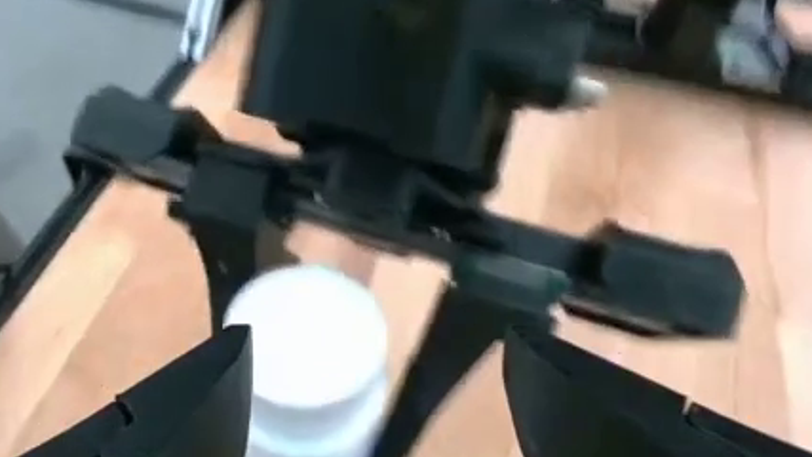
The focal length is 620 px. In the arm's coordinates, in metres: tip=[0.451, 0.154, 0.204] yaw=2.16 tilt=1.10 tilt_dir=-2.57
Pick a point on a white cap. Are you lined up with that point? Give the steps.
White cap: pixel (310, 315)
Where the gripper would land, going straight down: (361, 428)
Error right in the picture ≈ -0.011 m
Error up in the picture ≈ 0.021 m
Picture right, in the arm's axes = (cos(yaw), sin(yaw)) = (cos(2.16), sin(2.16)) = (-0.556, 0.831)
Picture up, in the arm's axes = (-sin(yaw), cos(yaw)) = (-0.831, -0.556)
Move = error right × picture right + error up × picture up = -0.011 × (-0.556, 0.831) + 0.021 × (-0.831, -0.556) = (-0.011, -0.021) m
Target = tip + move = (0.451, 0.154) + (-0.011, -0.021) = (0.440, 0.133) m
Distance to move = √((-0.011)² + (-0.021)²) = 0.024 m
Lined up (within 0.02 m)? 0.024 ≥ 0.02, so no
